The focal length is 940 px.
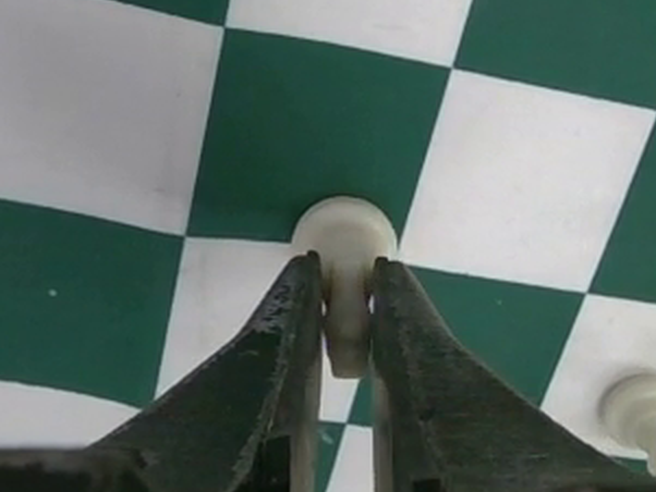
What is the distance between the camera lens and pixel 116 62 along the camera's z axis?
145mm

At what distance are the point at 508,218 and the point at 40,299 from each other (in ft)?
0.27

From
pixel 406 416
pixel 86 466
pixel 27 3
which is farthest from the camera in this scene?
pixel 27 3

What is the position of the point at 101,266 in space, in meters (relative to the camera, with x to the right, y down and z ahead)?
(-0.039, 0.003, 0.163)

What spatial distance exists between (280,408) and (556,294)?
0.318ft

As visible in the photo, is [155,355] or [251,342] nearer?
[251,342]

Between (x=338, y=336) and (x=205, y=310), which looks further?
(x=205, y=310)

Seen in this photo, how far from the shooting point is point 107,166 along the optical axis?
154 mm

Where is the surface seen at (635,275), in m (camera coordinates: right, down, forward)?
(0.057, 0.005, 0.173)

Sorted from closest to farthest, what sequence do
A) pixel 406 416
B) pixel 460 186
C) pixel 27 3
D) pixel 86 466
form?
1. pixel 86 466
2. pixel 406 416
3. pixel 27 3
4. pixel 460 186

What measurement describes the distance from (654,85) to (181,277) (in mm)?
87

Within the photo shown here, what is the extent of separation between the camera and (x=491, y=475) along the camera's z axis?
7.2 centimetres

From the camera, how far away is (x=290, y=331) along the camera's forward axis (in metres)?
0.11

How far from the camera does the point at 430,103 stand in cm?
15.3

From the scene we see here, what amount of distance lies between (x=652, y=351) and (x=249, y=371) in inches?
4.36

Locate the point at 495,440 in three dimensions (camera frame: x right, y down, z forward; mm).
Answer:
(14, 16, 81)

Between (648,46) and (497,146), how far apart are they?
29 millimetres

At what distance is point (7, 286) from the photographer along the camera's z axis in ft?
0.54

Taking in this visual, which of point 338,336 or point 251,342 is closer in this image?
point 251,342

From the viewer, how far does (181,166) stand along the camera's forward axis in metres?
0.15

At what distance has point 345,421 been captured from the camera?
185mm

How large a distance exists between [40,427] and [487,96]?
0.10 metres

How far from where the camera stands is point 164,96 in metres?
0.15
